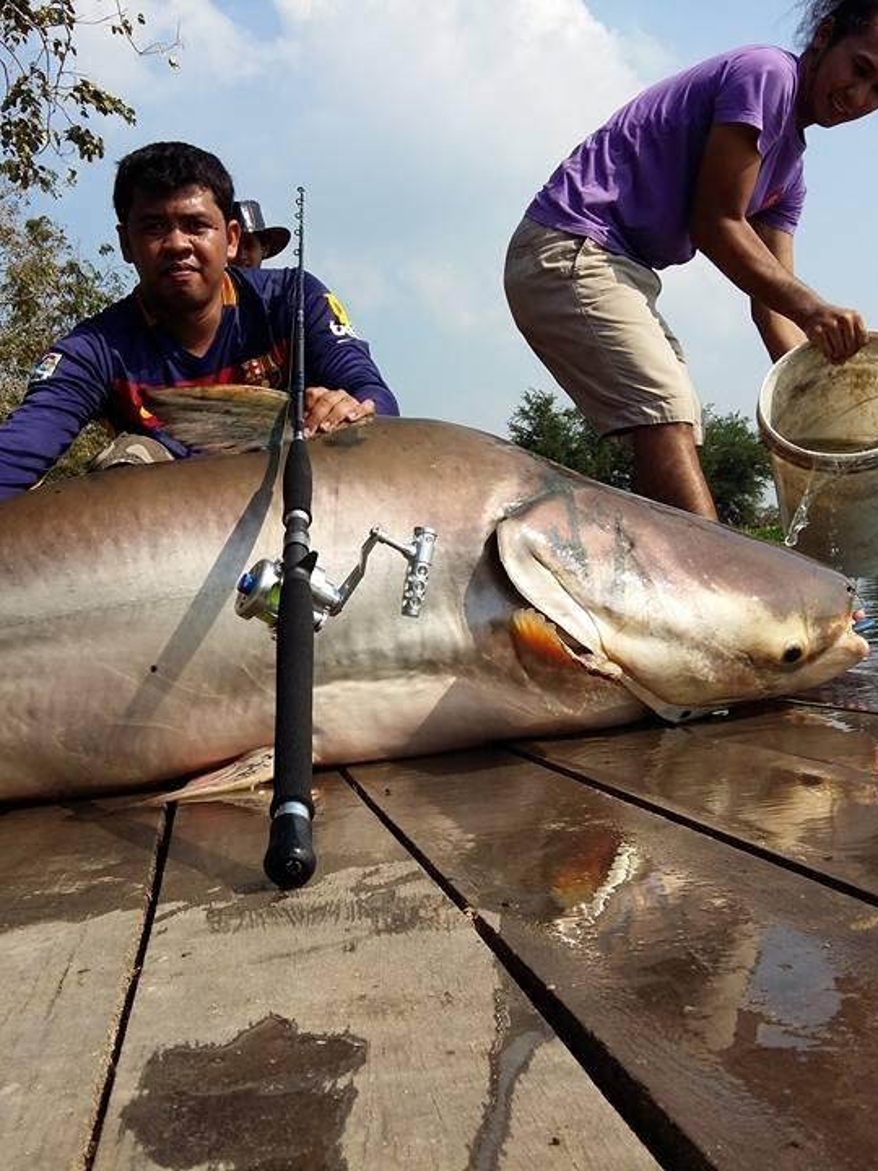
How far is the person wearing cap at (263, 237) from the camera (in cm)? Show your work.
Edge pixels: (256, 200), (256, 267)
Actual size ≈ 24.8 cm
Size in pixels = 267 − 200 = 67 px
Focal length ≈ 1100 px
Distance = focal length × actual size ÷ size in pixels = 1100 × 24.8 ÷ 67 = 407.2 cm
